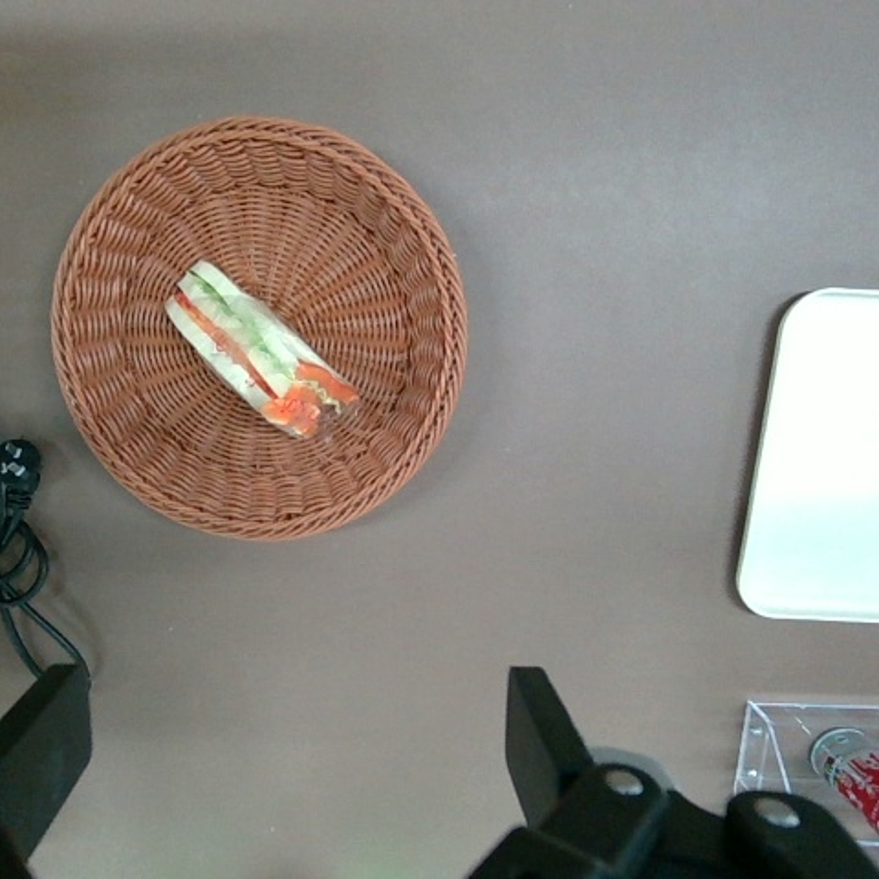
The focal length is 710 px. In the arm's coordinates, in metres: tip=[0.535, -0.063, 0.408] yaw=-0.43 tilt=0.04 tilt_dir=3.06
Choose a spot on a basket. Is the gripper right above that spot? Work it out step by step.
Basket: pixel (132, 238)
Going straight down, the gripper lands at: (355, 426)
Gap right in the picture ~ -0.160 m
Gap up in the picture ~ 0.140 m
Picture right, in the arm's axes = (cos(yaw), sin(yaw)) = (cos(-0.43), sin(-0.43)) = (0.909, -0.417)
Picture up, in the arm's axes = (-sin(yaw), cos(yaw)) = (0.417, 0.909)
Move = gap right * picture right + gap up * picture up = -0.160 * (0.909, -0.417) + 0.140 * (0.417, 0.909) = (-0.087, 0.194) m
New position = tip + move = (0.535, -0.063) + (-0.087, 0.194) = (0.448, 0.131) m
Distance to move = sqrt((-0.087)**2 + 0.194**2) = 0.213 m
Lined up (within 0.02 m)? 0.213 >= 0.02, so no
